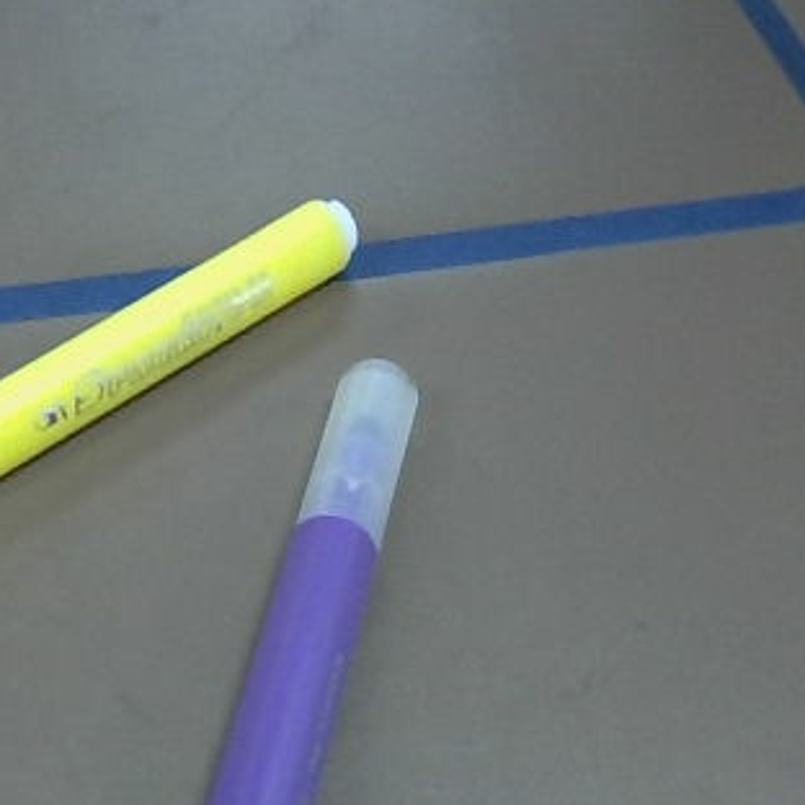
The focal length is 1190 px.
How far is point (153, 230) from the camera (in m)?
0.255
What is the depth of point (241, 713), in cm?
19.0
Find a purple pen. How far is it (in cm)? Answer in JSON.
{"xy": [274, 798], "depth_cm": 17.9}
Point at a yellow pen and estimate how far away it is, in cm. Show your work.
Pixel: (55, 398)
Edges: (32, 362), (73, 433)
Size in the image = sqrt((73 - 32)^2 + (433 - 362)^2) = 82 px
True size: about 1.5 cm
Distance = focal length * true size / size in the image = 1190 * 1.5 / 82 = 21.8 cm
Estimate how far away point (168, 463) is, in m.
0.221
